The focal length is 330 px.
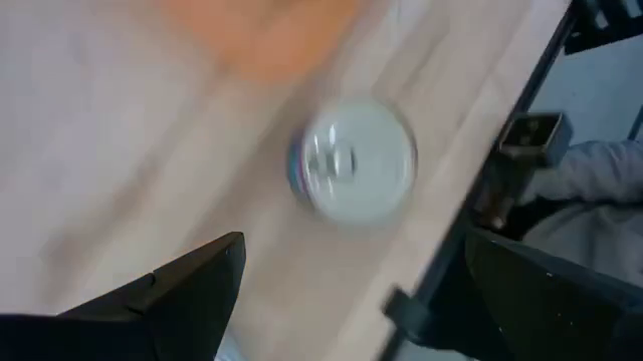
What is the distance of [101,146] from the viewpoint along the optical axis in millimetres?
185

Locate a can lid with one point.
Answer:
(357, 161)

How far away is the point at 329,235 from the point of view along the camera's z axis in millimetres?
249

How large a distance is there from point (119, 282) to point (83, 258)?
0.92 inches

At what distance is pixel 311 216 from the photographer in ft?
0.796

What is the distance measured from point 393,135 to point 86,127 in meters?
0.176

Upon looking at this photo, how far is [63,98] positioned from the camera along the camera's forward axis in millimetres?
177

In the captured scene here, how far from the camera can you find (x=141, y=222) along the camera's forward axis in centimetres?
19.5

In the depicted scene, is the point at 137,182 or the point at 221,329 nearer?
the point at 221,329

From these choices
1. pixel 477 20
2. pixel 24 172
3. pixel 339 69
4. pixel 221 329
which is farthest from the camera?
pixel 477 20

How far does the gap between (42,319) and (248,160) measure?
0.607 feet

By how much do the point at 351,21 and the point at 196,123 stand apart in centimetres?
14.2

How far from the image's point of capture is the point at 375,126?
193 millimetres

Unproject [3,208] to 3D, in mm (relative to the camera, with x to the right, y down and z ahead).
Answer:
(-167, 13, 168)

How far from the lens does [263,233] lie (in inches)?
8.97

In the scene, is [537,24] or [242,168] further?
[537,24]

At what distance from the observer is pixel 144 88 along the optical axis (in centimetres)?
19.3

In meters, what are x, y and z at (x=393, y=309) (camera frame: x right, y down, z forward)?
(0.058, 0.105, 0.272)
